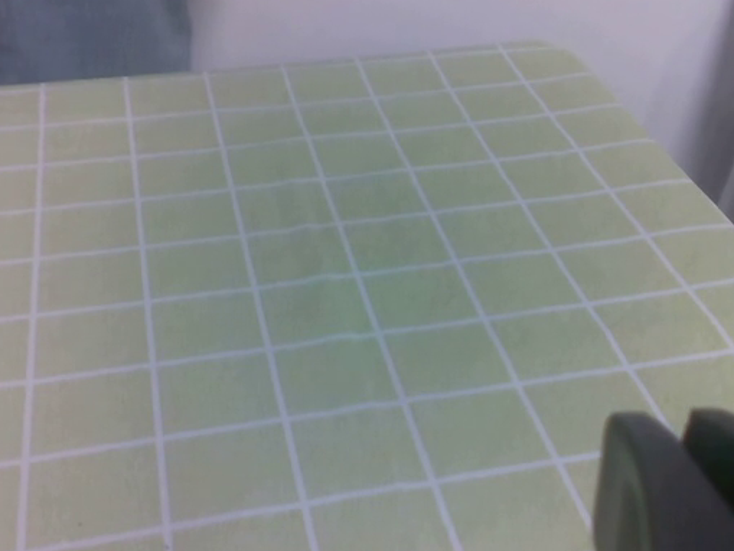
Question: Estimate the distance between the camera and the spot at pixel 348,429. (Unit: millimeters)
Answer: The range from the camera to the spot at pixel 348,429 is 408 mm.

Question: Any idea how far the spot at pixel 434,32 is from the spot at pixel 446,98 in millimeters?
Answer: Going straight from the spot at pixel 434,32 to the spot at pixel 446,98 covers 127 mm.

Question: From where this photo was taken, how far away is the spot at pixel 446,98 in millimeters?
Answer: From the lens, the spot at pixel 446,98 is about 717 mm away.

Question: Depth order question: does the spot at pixel 247,101 come after the spot at pixel 434,32 going away from the camera?
Answer: no

Question: Is the spot at pixel 434,72 more than 600 mm from where the picture was taken?
Answer: yes

Question: how far behind the spot at pixel 561,237, depth-wise, is the spot at pixel 411,12 in millimeters?
Answer: The camera's distance to the spot at pixel 411,12 is greater than its distance to the spot at pixel 561,237 by 239 mm.

